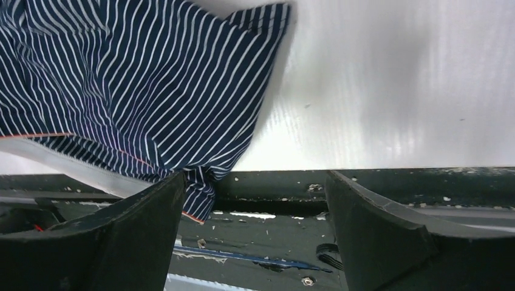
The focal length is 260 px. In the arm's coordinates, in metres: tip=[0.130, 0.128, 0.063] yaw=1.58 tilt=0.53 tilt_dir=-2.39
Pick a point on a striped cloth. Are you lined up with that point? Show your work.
Striped cloth: pixel (135, 76)
Going straight down, the gripper lands at: (283, 133)
Error right in the picture ≈ -0.125 m
Error up in the picture ≈ 0.034 m
Picture right, in the arm's axes = (cos(yaw), sin(yaw)) = (cos(1.58), sin(1.58)) = (-0.009, 1.000)
Picture up, in the arm's axes = (-sin(yaw), cos(yaw)) = (-1.000, -0.009)
Move = error right × picture right + error up × picture up = -0.125 × (-0.009, 1.000) + 0.034 × (-1.000, -0.009) = (-0.033, -0.125) m
Target = tip + move = (0.130, 0.128) + (-0.033, -0.125) = (0.097, 0.003) m
Distance to move = √((-0.033)² + (-0.125)²) = 0.129 m
Lined up (within 0.02 m)? 0.129 ≥ 0.02, so no
